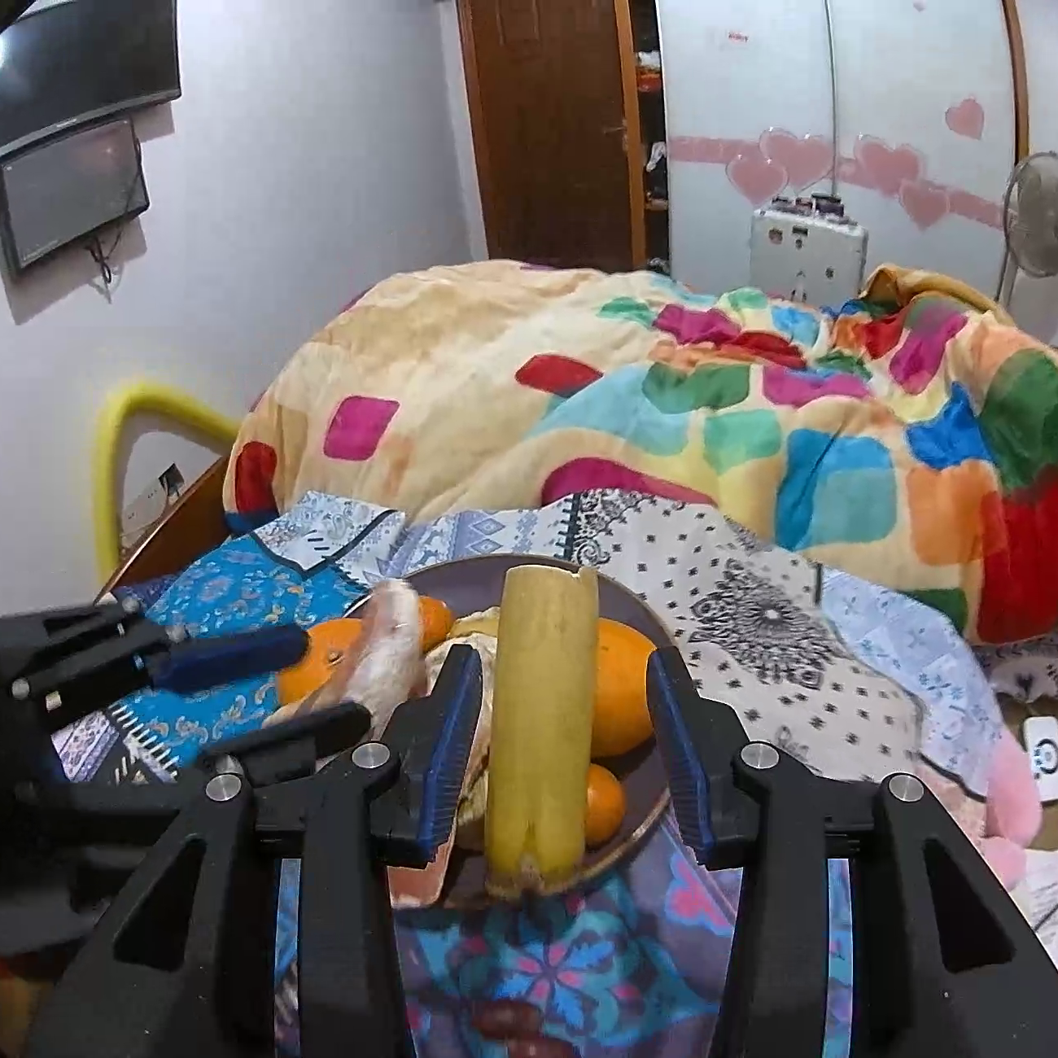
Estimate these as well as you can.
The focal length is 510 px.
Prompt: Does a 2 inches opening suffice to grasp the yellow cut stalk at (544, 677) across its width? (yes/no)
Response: yes

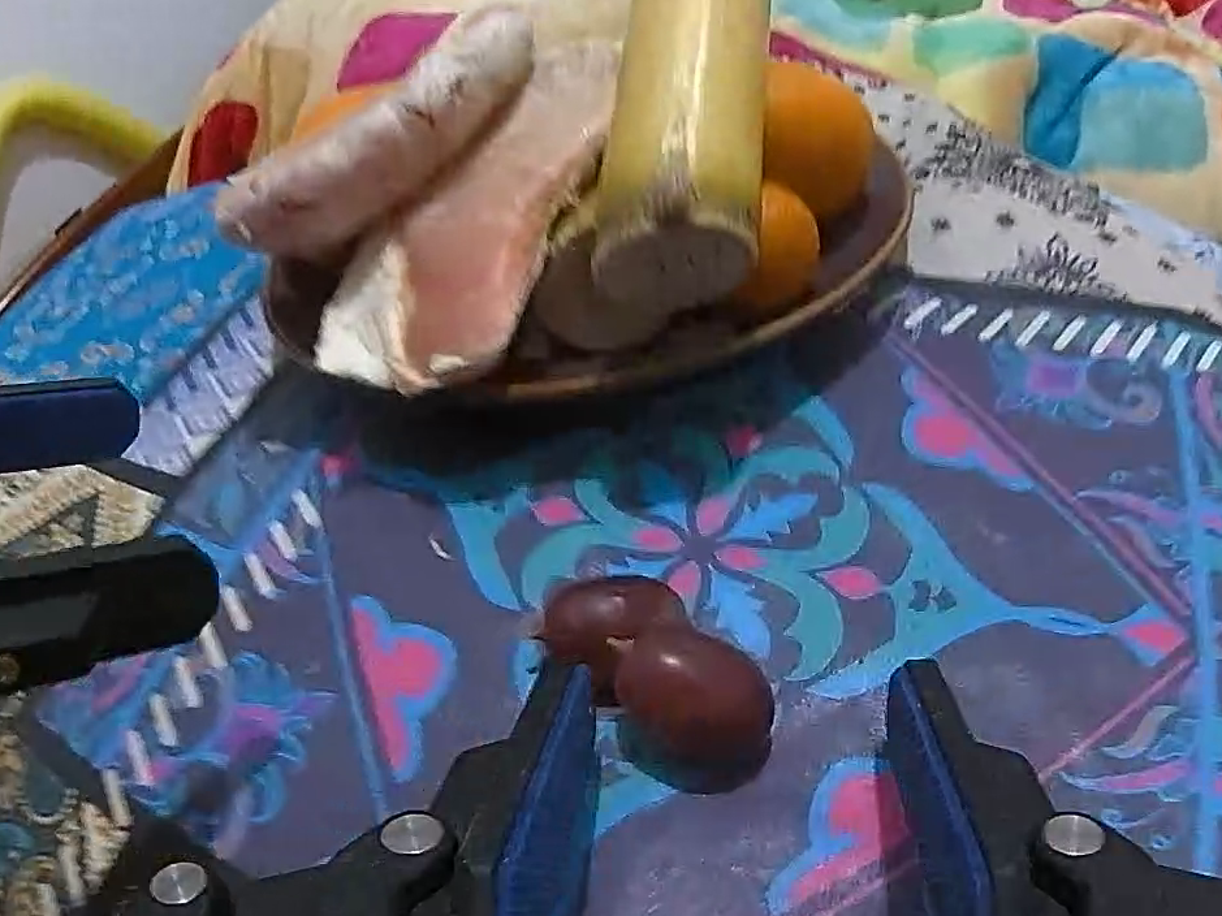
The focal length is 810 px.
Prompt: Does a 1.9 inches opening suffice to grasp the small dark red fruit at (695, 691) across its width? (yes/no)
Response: yes

